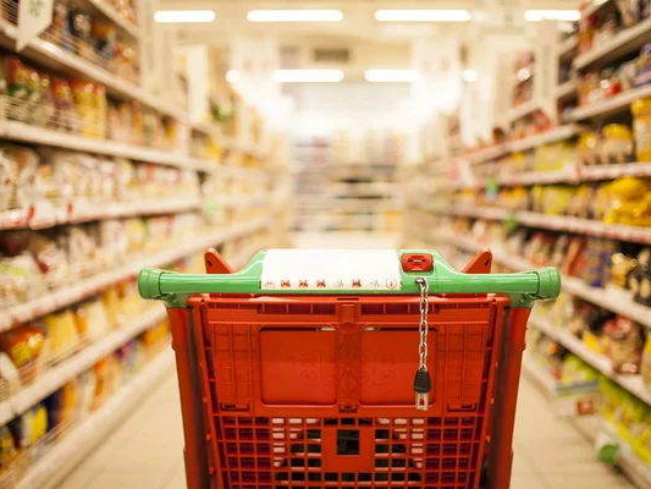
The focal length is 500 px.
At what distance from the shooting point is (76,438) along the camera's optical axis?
8.09 feet

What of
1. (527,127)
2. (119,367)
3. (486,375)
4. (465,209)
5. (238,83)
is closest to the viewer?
(486,375)

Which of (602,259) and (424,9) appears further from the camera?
(424,9)

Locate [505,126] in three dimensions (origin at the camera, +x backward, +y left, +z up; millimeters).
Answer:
(-4385, -1584, 1039)

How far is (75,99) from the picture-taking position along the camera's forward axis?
2.65 metres

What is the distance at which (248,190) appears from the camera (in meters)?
7.07

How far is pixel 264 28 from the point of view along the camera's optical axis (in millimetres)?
8807

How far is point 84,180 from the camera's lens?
2.67m

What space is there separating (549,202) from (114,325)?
9.97 feet

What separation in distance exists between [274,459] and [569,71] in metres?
3.43

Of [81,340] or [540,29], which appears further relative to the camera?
[540,29]

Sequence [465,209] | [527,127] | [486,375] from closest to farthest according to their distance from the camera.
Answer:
[486,375] → [527,127] → [465,209]

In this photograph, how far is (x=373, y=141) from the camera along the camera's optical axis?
1102 cm

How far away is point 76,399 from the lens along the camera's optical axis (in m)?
2.58

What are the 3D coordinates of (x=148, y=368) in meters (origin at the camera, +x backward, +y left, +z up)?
(-3.53, 1.24, -0.87)

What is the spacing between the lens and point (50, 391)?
2.24m

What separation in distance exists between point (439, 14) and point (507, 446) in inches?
288

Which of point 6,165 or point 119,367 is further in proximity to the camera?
point 119,367

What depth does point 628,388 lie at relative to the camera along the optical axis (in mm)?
2339

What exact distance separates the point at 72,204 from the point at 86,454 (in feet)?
4.19

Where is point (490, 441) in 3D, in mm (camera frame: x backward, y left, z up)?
(-1243, -412, -492)

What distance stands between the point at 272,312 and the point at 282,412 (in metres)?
0.23

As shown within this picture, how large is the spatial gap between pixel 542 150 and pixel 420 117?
4.58 meters
